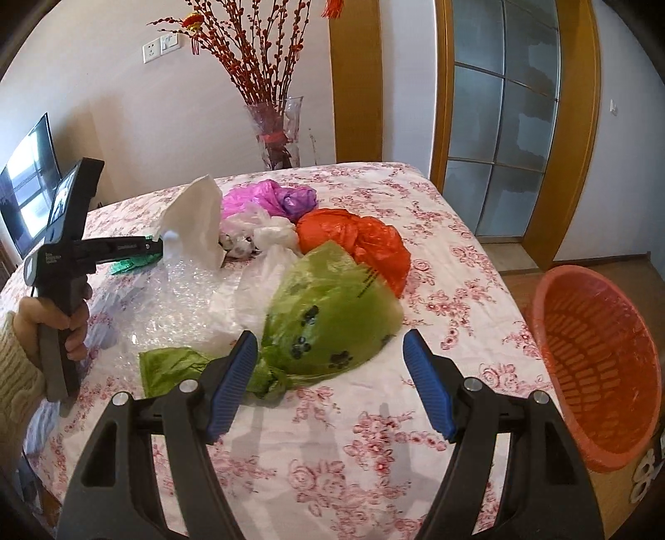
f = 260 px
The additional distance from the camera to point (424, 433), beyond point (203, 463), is 0.08 m.
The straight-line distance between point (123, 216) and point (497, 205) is 1.74 m.
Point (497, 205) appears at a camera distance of 1.29 m.
